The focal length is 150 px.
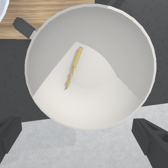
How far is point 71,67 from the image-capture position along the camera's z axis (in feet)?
0.779

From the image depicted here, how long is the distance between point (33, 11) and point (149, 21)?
0.172 metres

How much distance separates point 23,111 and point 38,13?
17.1cm

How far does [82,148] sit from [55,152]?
0.253 meters

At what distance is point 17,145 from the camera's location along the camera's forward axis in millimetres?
1297

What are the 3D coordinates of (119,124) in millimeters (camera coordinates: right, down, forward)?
(299, 344, 1238)

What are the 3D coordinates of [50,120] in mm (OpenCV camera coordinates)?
(-282, 303, 1210)

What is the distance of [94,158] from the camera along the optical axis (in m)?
1.365

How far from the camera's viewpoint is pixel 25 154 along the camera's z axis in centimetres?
133.5

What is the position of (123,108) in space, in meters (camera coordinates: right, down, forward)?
(0.063, 0.039, 0.234)

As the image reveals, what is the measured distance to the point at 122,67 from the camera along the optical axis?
235 millimetres

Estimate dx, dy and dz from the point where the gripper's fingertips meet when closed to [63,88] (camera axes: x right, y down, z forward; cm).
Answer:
(-3.0, -2.0, 14.7)

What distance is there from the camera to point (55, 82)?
0.784 ft

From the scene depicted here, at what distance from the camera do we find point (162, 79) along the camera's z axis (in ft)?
0.831

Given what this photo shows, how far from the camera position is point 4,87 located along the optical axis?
25.2 cm

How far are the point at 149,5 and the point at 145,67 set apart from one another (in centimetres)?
9.0

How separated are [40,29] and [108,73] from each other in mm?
124

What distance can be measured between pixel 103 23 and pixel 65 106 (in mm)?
140

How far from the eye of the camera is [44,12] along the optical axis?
0.212 meters
